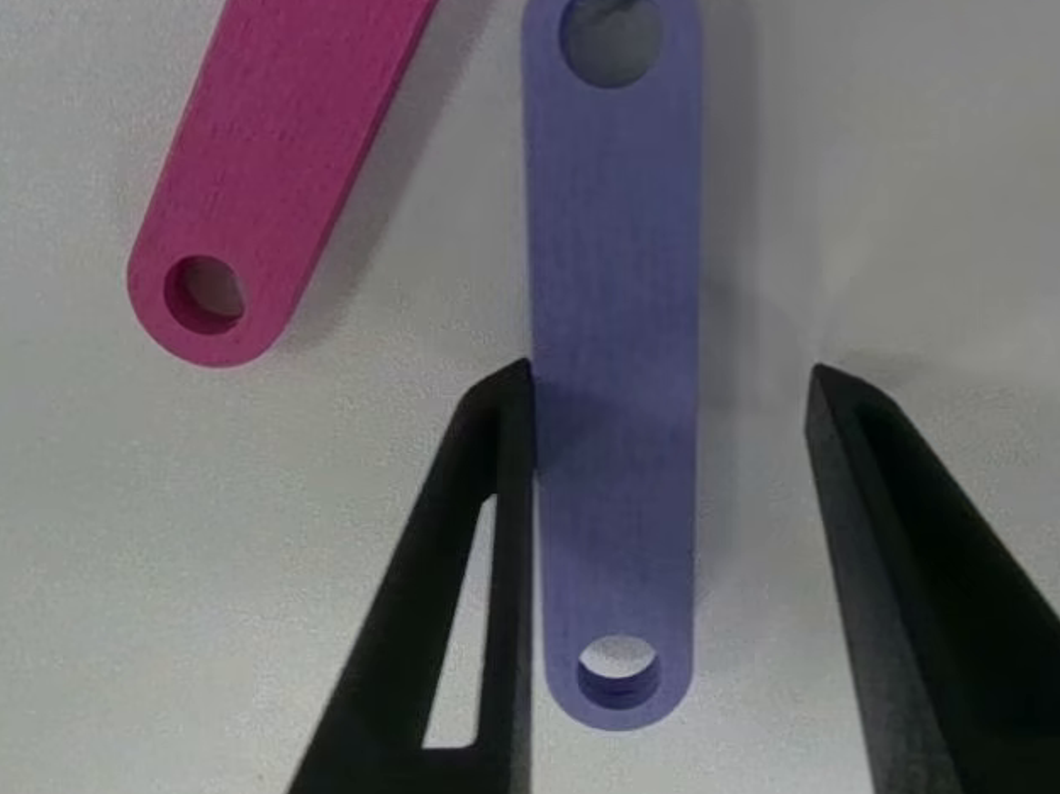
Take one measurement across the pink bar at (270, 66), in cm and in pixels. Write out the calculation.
True size ≈ 1.8 cm
Edge pixels: (212, 40), (380, 117)
Size in pixels = √((380 − 212)² + (117 − 40)²) = 185 px
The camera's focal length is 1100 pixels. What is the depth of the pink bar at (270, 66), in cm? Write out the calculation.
Distance = focal length × true size ÷ size in pixels = 1100 × 1.8 ÷ 185 = 10.7 cm
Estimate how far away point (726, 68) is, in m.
0.116
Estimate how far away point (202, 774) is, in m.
0.155
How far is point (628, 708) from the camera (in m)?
0.135
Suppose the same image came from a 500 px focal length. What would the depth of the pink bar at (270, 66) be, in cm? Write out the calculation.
Distance = focal length × true size ÷ size in pixels = 500 × 1.8 ÷ 185 = 4.9 cm
